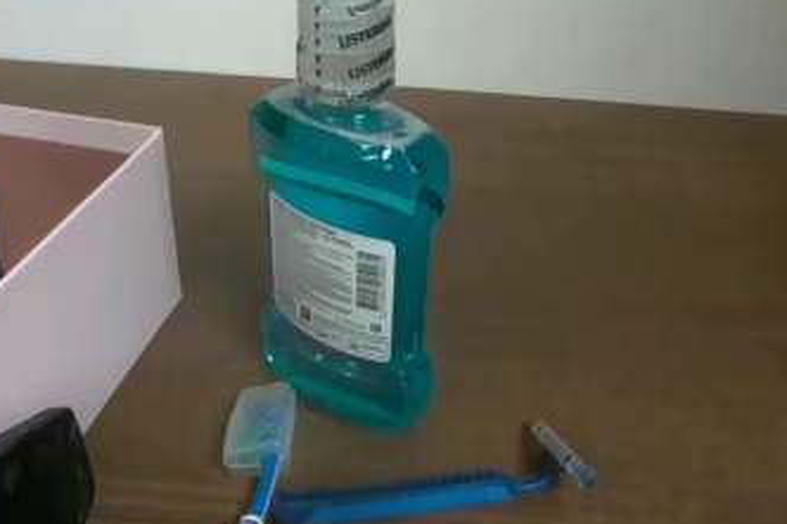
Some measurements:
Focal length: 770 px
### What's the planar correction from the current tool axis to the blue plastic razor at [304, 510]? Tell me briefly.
Adjust 5.4 centimeters to the left and 14.9 centimeters down.

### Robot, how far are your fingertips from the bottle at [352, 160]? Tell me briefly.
Something like 16.4 centimeters.

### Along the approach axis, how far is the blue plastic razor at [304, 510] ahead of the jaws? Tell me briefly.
Still 12.2 centimeters.

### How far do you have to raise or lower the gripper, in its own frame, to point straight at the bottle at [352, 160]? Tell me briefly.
The gripper should go 3.1 centimeters down.

